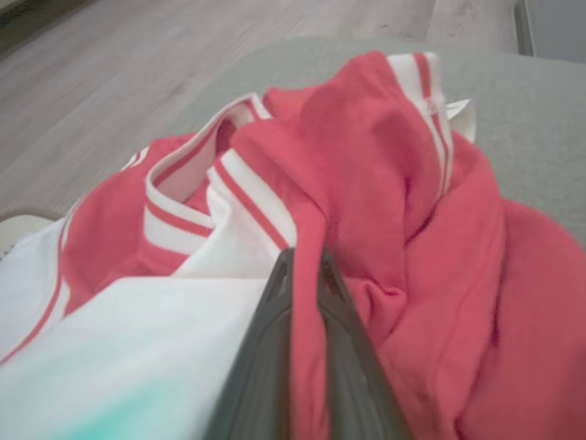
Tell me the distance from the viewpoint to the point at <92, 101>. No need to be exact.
91 cm
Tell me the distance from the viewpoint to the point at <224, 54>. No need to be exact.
105 cm
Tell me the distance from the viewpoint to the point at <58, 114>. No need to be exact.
88 cm
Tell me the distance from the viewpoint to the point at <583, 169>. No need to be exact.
15 cm
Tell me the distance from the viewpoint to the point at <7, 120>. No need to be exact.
88 cm
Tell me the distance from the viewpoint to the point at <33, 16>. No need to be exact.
139 cm
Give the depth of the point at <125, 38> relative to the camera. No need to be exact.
117 cm
